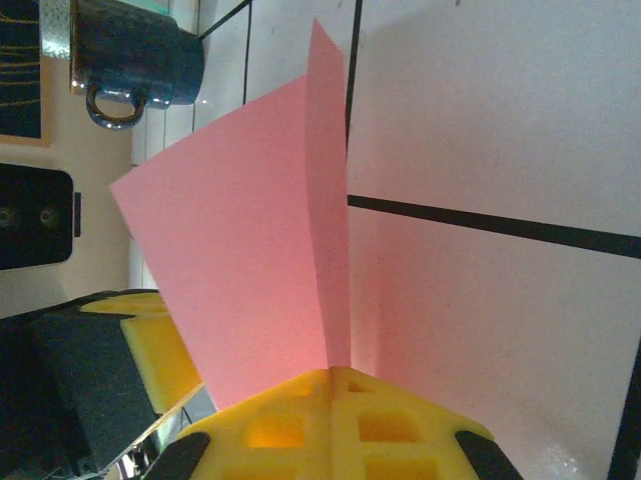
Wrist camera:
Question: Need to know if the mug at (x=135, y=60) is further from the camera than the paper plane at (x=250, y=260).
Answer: Yep

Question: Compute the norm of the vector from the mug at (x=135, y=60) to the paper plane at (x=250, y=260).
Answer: 21.5 cm

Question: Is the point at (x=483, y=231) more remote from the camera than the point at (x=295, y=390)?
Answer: Yep

